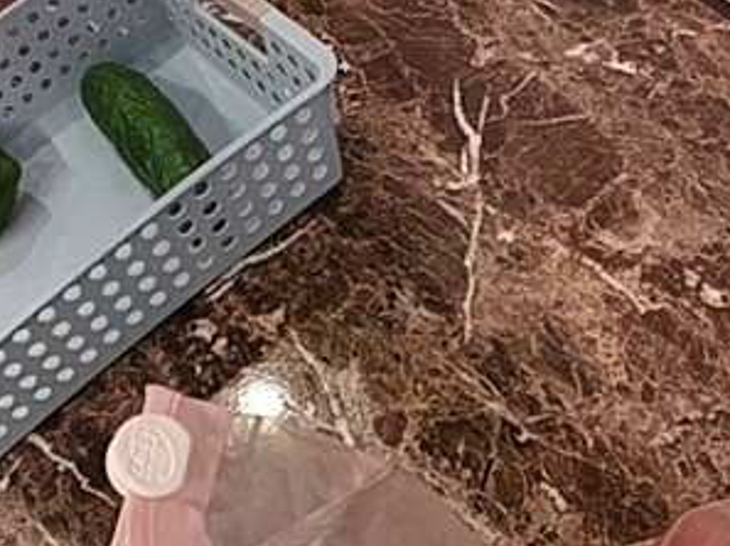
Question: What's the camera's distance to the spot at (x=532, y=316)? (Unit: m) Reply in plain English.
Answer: The spot at (x=532, y=316) lies at roughly 0.400 meters from the camera.

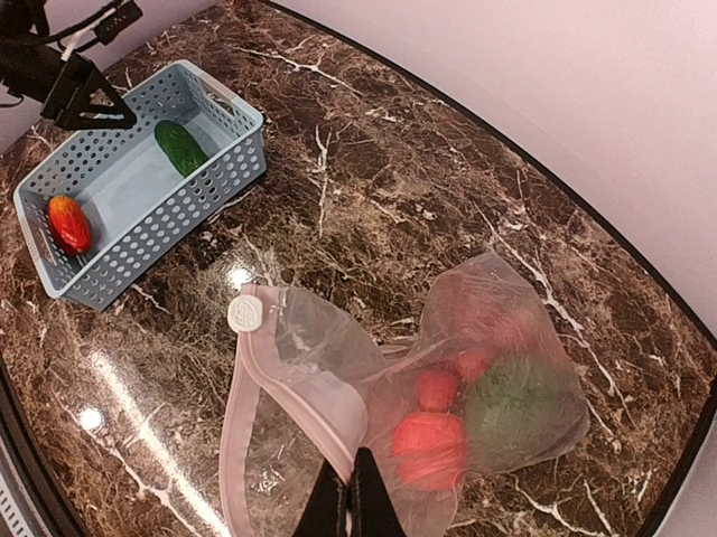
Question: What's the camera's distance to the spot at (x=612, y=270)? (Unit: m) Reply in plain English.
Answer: The spot at (x=612, y=270) lies at roughly 0.403 meters from the camera.

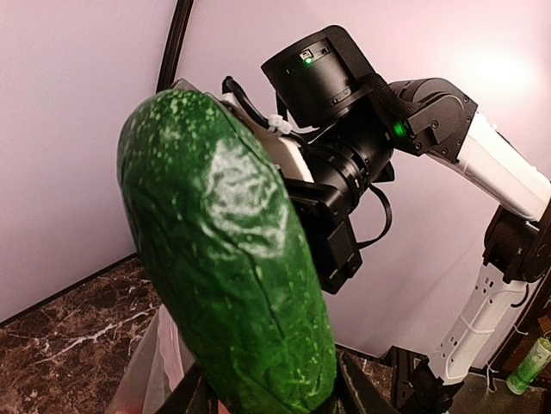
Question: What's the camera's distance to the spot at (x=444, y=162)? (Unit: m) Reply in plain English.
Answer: The spot at (x=444, y=162) lies at roughly 0.225 meters from the camera.

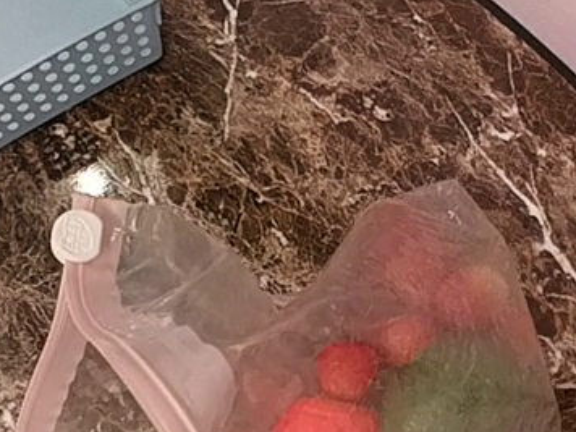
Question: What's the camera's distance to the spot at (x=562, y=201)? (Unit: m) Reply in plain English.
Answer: The spot at (x=562, y=201) lies at roughly 0.424 meters from the camera.

